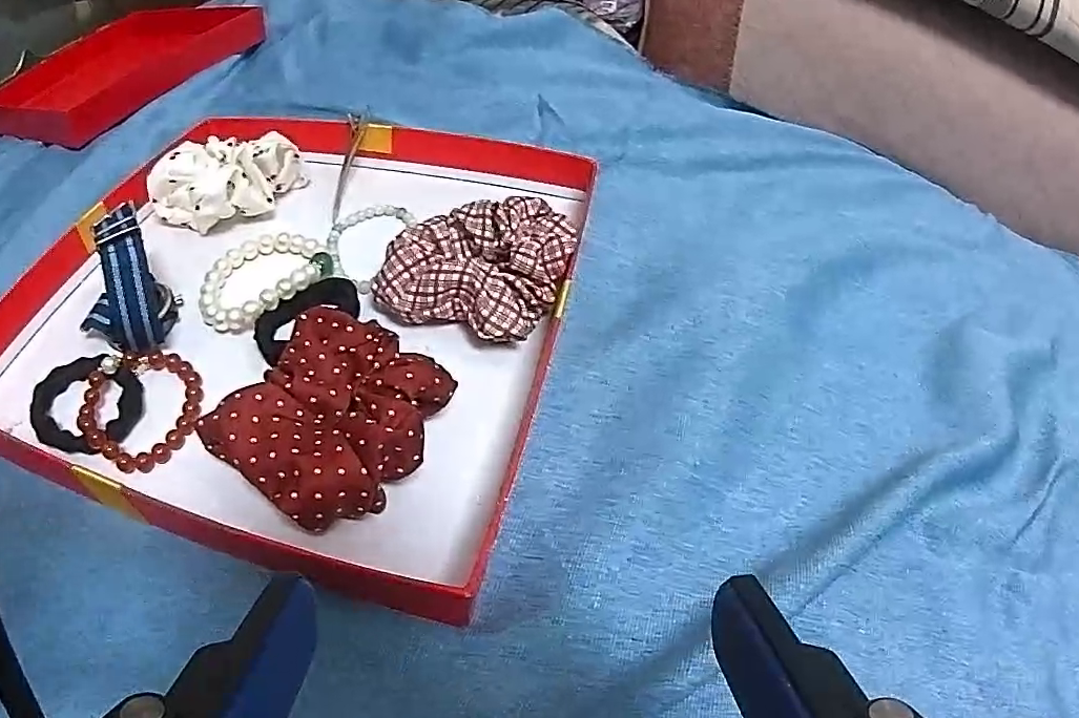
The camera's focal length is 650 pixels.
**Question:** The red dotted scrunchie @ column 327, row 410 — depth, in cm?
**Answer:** approximately 21.6 cm

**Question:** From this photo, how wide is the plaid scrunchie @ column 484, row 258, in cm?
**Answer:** approximately 7.6 cm

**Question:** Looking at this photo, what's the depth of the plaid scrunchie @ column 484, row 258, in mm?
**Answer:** approximately 279 mm

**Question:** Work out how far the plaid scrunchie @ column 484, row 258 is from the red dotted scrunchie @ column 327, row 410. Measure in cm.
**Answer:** approximately 10.5 cm

